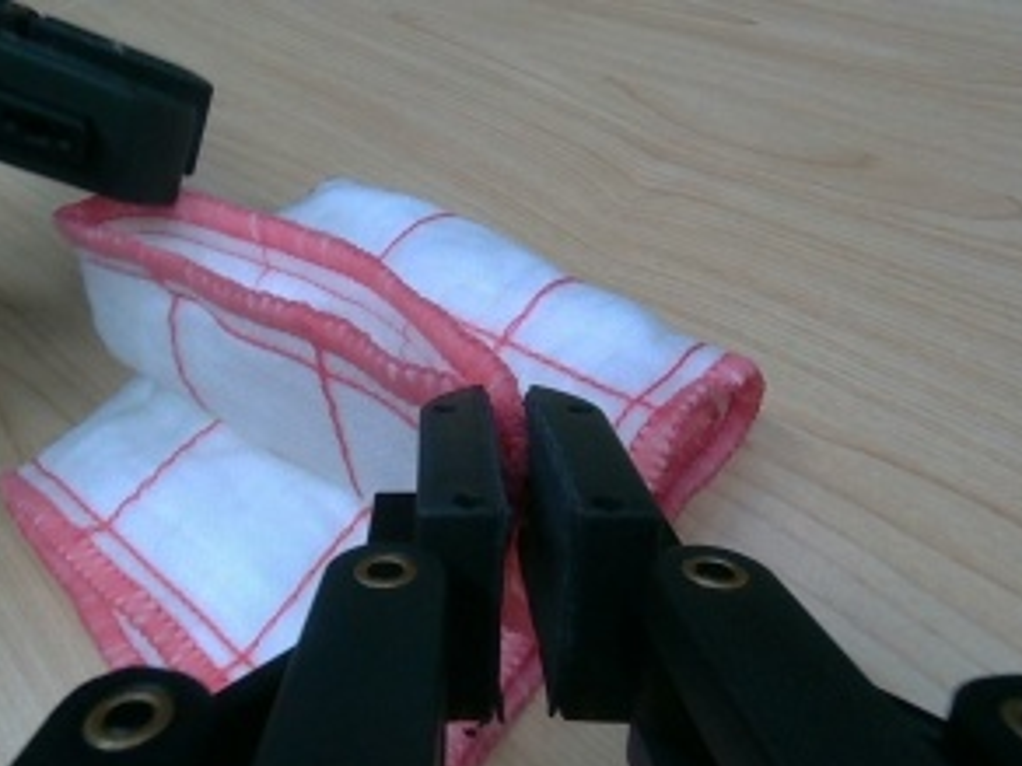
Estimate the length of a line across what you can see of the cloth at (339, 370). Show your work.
Physical size ~ 15.0 cm
Edge pixels: (5, 499), (577, 280)
Size in pixels = sqrt((577 - 5)**2 + (499 - 280)**2) = 612 px
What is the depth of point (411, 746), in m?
0.051
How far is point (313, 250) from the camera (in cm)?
16.3
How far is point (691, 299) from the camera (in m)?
0.204
